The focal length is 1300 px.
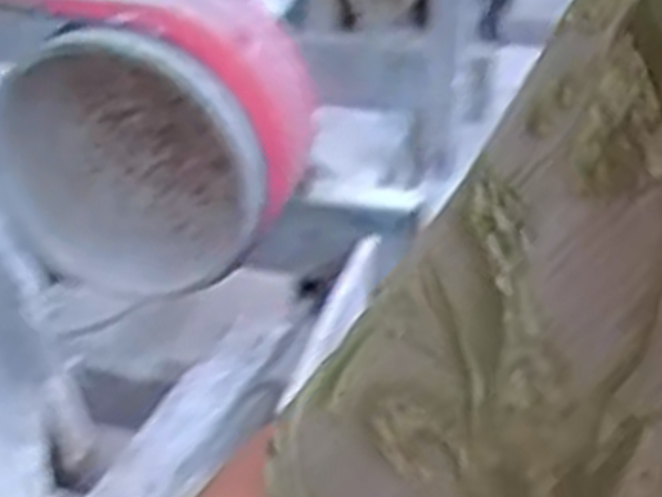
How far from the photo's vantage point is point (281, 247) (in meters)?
1.48

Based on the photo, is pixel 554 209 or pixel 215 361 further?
pixel 215 361

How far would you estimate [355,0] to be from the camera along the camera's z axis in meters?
1.76

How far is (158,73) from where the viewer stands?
1.18 metres

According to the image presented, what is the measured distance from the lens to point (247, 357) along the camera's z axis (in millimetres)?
1328

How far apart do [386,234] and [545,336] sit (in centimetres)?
130.8

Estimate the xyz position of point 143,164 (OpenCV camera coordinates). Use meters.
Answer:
(-0.186, -0.084, 1.287)

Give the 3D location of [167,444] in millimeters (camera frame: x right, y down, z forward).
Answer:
(-157, 189, 1242)

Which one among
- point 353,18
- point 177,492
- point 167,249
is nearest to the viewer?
point 177,492

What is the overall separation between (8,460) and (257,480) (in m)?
0.94

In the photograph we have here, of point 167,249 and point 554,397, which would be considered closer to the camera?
point 554,397

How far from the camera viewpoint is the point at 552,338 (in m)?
0.24

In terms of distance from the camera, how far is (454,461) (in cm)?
28.2

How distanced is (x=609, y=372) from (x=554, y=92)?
0.05 m

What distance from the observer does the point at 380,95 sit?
1794mm

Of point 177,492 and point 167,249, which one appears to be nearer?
point 177,492

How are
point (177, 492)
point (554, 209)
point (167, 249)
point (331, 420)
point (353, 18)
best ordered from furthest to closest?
1. point (353, 18)
2. point (167, 249)
3. point (177, 492)
4. point (331, 420)
5. point (554, 209)

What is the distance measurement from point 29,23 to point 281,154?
10.50 inches

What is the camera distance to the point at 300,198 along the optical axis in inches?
57.03

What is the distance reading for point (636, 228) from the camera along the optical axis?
22.6 centimetres

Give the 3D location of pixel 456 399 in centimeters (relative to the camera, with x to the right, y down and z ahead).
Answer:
(2.6, 3.2, 27.5)

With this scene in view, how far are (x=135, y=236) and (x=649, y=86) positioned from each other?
3.717ft

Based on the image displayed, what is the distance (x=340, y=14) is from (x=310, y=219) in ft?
1.30
